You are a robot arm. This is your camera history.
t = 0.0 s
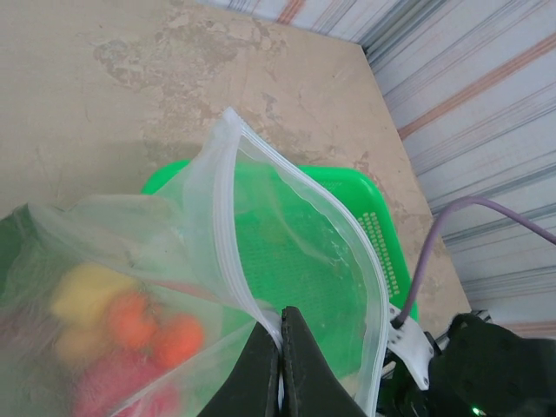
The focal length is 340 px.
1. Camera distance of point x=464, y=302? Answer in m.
0.739 metres
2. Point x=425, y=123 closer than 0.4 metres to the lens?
no
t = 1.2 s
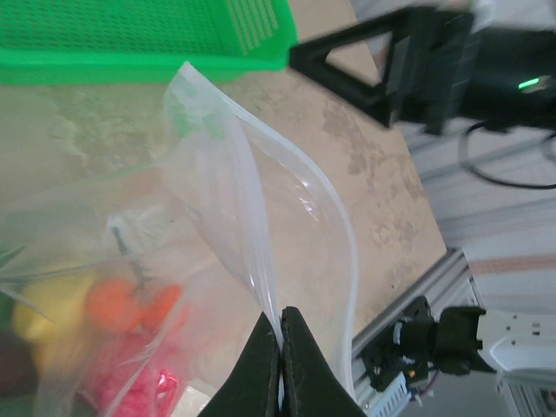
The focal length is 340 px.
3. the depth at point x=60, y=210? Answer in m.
0.322 metres
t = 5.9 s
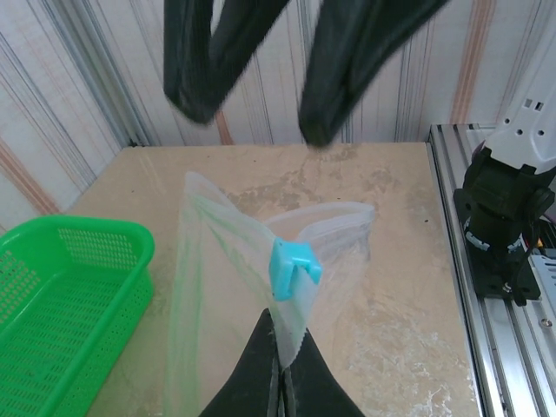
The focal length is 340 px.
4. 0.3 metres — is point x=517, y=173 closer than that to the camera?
no
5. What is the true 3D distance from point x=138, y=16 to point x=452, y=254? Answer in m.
0.729 metres
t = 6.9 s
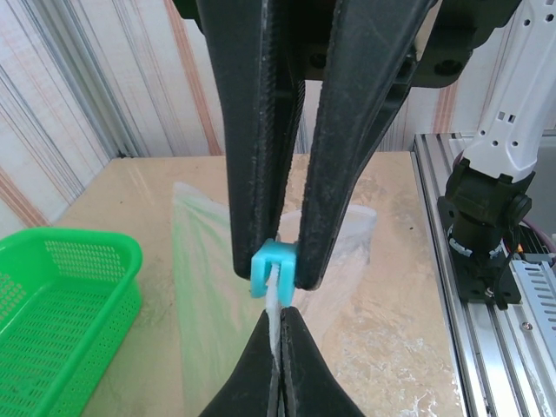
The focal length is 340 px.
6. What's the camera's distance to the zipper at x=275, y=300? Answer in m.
0.078 metres
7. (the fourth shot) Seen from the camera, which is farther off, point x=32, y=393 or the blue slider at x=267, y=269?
point x=32, y=393
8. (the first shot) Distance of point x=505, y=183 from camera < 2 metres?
yes
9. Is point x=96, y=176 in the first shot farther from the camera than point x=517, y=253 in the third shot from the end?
no
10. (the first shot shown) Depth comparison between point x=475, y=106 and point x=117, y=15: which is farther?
point x=475, y=106
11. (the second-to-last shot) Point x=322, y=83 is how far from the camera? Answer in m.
0.063 metres
